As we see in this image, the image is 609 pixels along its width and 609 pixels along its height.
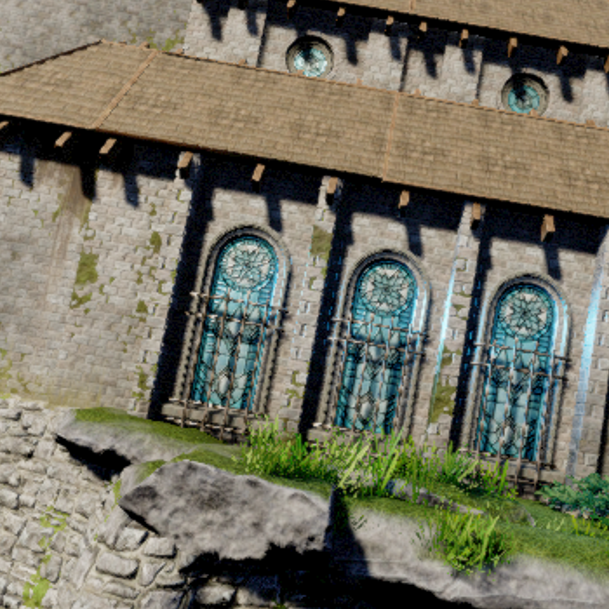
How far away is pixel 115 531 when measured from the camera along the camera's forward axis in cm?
609

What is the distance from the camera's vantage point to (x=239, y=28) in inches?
648

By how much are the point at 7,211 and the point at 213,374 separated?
224 inches

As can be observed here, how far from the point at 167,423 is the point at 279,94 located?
8.06 m

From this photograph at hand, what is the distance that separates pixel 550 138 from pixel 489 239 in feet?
11.5

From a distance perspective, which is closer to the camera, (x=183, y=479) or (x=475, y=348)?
(x=183, y=479)

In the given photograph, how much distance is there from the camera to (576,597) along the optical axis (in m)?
5.71

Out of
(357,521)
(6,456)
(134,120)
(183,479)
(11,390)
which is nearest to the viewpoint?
(183,479)

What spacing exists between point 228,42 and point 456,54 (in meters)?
6.22

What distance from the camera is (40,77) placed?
13715mm

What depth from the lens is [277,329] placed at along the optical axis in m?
11.6

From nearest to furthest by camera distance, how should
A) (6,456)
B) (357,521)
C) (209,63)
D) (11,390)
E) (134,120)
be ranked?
(357,521)
(6,456)
(11,390)
(134,120)
(209,63)

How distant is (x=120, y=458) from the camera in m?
8.97

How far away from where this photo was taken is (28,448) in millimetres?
10916

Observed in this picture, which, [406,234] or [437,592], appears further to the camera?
[406,234]

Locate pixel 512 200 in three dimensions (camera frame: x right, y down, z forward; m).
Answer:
(4.28, -2.06, 11.49)

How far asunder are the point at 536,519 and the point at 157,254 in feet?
29.7

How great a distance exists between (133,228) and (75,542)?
639 centimetres

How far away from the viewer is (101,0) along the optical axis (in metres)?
17.1

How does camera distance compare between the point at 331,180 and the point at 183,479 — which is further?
the point at 331,180

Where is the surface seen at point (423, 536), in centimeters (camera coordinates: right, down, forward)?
(142, 277, 624)

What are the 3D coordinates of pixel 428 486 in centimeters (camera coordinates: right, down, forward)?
(182, 267, 776)

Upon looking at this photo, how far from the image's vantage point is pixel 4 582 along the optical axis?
971 centimetres
